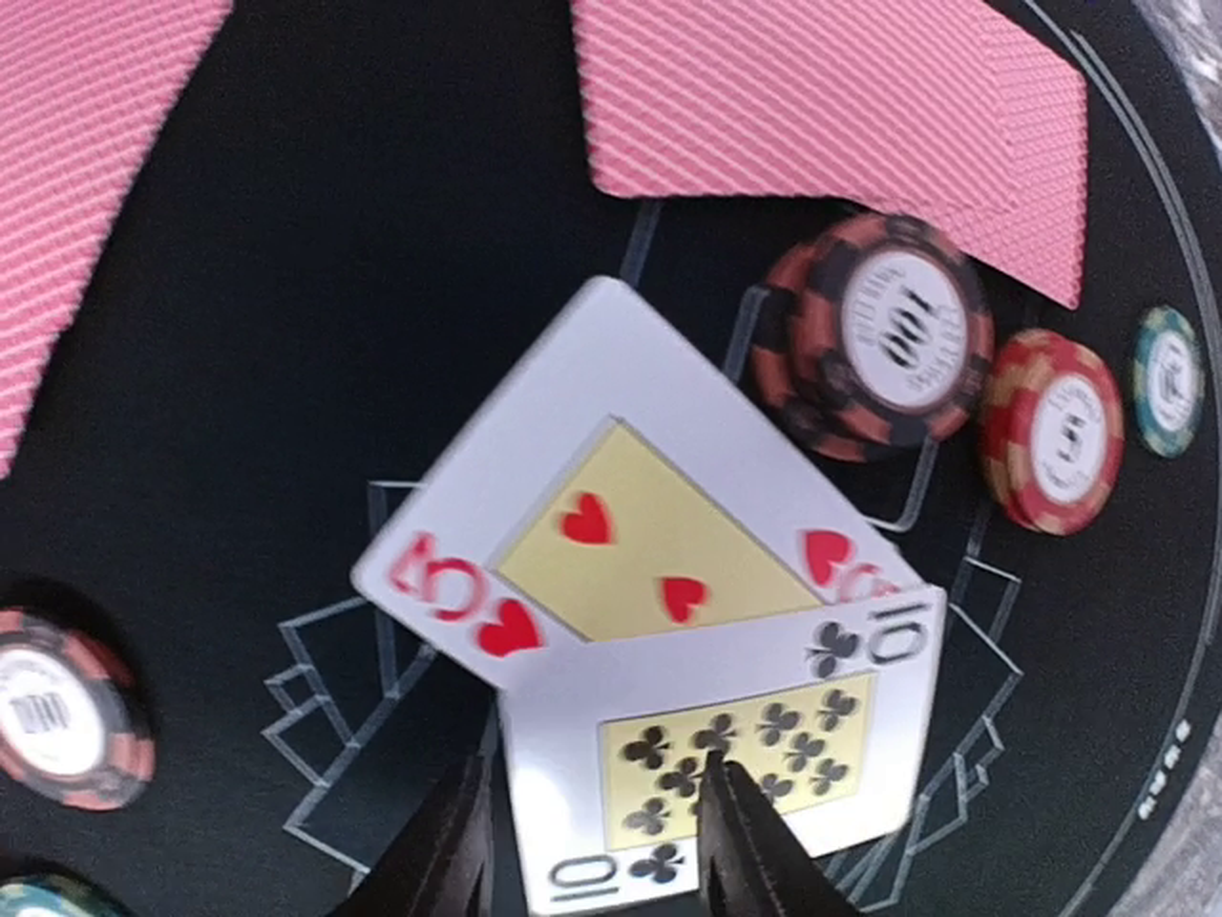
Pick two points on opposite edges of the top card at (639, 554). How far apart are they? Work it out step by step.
True span ≈ 5.9 cm
Edge pixels: (525, 677), (765, 420)
Span in the image = sqrt((765 - 525)^2 + (677 - 420)^2) = 352 px
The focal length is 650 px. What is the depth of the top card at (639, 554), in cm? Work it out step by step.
Depth = focal length * true span / span in the image = 650 * 5.9 / 352 = 10.9 cm
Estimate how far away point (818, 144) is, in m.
0.099
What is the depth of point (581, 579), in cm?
10.4
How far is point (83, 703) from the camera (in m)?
0.084
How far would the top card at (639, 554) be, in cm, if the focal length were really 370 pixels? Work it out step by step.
Depth = focal length * true span / span in the image = 370 * 5.9 / 352 = 6.2 cm
